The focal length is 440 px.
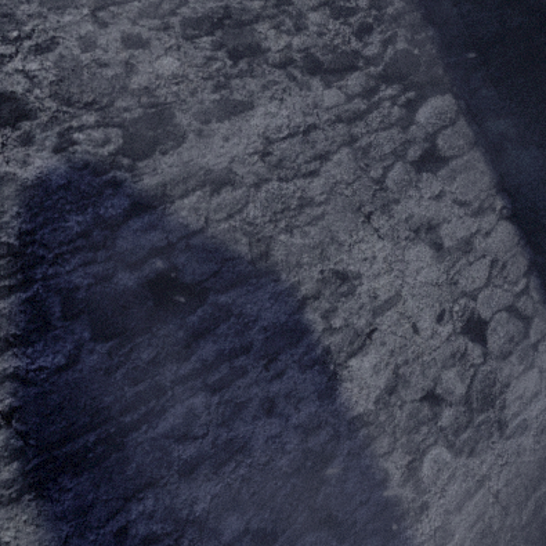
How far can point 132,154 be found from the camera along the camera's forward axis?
198 centimetres

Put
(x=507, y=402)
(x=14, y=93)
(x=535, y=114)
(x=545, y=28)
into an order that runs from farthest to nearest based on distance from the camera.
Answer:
(x=507, y=402)
(x=535, y=114)
(x=545, y=28)
(x=14, y=93)

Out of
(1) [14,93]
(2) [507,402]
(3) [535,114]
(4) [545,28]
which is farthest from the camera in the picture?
(2) [507,402]

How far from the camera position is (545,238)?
104 inches

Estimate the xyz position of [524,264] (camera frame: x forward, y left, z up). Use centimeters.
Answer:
(277, -166, 6)

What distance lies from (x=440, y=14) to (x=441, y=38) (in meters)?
0.14

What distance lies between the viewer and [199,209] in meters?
2.08

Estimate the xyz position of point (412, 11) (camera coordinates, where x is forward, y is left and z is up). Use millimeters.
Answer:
(2483, -872, 1637)

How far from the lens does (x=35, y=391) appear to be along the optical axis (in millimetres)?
1888

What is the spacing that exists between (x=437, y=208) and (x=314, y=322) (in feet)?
3.38

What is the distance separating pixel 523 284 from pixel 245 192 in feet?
6.30

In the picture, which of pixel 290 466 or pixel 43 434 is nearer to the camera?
pixel 43 434

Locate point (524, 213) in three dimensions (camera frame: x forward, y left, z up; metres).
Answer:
(2.69, -1.64, 0.39)

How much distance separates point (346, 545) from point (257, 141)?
2.01 m

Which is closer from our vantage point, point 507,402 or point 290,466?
point 290,466

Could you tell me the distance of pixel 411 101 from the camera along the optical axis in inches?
97.5

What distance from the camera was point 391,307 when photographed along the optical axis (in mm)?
2424

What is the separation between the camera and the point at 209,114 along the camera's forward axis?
6.83 feet

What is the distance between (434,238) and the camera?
8.29 ft

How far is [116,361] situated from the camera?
1.98m

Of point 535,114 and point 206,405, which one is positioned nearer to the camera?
point 206,405

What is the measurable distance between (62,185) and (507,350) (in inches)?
102

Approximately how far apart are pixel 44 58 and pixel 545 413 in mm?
3368
